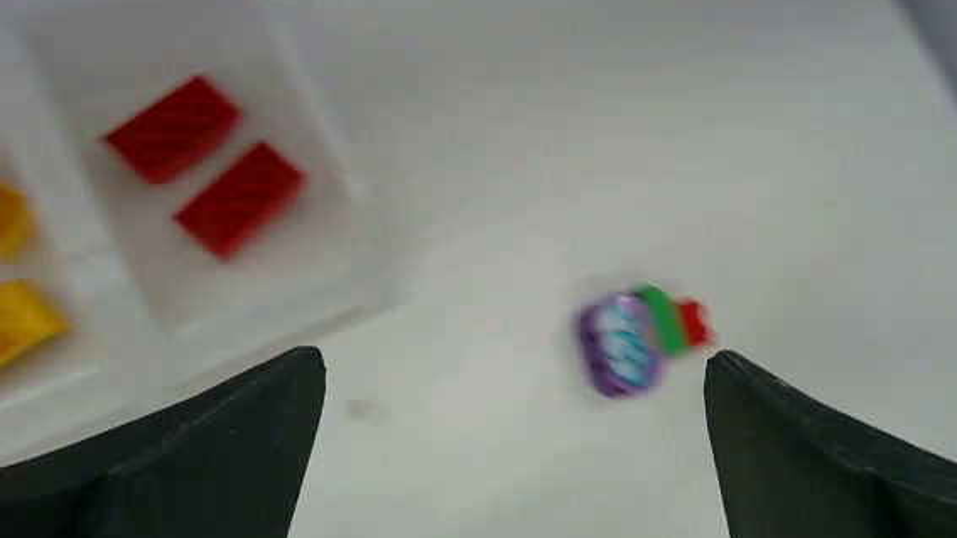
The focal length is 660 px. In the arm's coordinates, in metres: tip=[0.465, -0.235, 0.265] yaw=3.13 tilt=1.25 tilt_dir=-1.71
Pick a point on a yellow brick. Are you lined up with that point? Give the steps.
Yellow brick: pixel (31, 319)
Spot straight below the gripper: (364, 456)
Error right in the image ≈ -0.159 m
Error up in the image ≈ 0.052 m
Image right, in the arm's axes = (cos(yaw), sin(yaw)) = (cos(3.13), sin(3.13)) = (-1.000, 0.012)
Image up, in the arm's axes = (-sin(yaw), cos(yaw)) = (-0.012, -1.000)
Move = error right × image right + error up × image up = -0.159 × (-1.000, 0.012) + 0.052 × (-0.012, -1.000) = (0.158, -0.054) m
Target = tip + move = (0.465, -0.235) + (0.158, -0.054) = (0.623, -0.289) m
Length of the move = √(0.158² + (-0.054)²) = 0.167 m
Lined up (within 0.02 m)? 0.167 ≥ 0.02, so no
